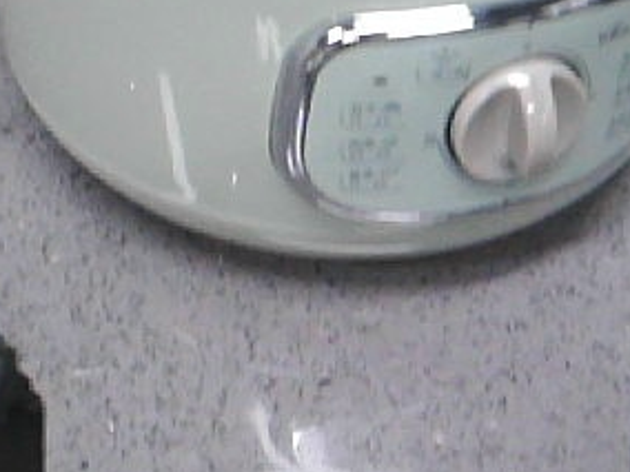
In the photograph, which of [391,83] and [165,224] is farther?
[165,224]

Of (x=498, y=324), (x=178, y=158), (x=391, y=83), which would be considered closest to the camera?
(x=391, y=83)

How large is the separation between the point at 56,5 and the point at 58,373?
0.358 ft

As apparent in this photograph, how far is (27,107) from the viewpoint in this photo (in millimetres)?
407

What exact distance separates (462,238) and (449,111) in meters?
0.064

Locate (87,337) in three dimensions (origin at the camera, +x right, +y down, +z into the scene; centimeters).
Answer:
(-7.0, 3.1, 34.1)

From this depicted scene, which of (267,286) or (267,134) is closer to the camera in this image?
(267,134)

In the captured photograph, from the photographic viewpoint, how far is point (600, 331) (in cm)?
34.3

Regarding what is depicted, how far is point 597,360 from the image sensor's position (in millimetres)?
336

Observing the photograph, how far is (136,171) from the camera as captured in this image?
1.074 feet

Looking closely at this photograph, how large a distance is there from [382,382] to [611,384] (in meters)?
0.070

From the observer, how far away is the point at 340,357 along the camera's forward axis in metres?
0.336

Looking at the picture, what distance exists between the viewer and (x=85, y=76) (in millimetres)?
313

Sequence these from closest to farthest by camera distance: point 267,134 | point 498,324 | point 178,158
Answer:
point 267,134 < point 178,158 < point 498,324

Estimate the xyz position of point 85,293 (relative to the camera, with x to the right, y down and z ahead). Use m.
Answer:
(-0.073, 0.018, 0.352)

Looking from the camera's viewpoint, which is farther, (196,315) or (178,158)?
(196,315)

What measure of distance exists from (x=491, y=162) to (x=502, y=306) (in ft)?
0.238

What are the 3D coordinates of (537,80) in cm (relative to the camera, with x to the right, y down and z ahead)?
(5.7, -4.0, 27.4)

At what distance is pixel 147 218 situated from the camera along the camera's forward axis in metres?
0.373

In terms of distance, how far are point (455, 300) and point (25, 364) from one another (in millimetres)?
134

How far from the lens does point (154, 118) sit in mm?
307

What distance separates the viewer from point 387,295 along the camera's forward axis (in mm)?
352

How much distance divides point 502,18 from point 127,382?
15.6 cm
